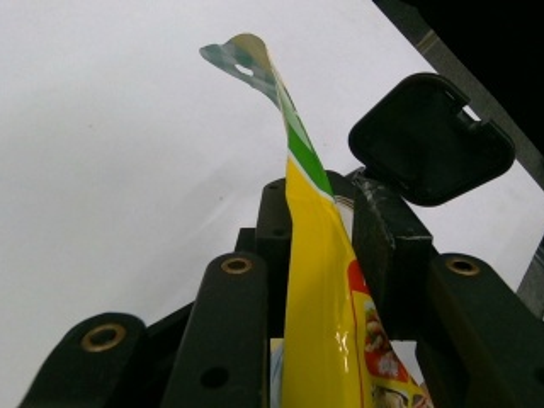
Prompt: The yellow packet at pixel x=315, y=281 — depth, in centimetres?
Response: 7.8 centimetres

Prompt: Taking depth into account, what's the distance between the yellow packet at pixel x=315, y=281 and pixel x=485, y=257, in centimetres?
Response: 35.3 centimetres

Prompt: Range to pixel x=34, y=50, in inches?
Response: 10.7 inches

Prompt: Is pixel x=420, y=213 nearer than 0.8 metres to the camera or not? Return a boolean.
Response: true

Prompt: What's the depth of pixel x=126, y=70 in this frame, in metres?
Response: 0.291 metres

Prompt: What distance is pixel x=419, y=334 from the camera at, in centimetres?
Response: 8.2 centimetres

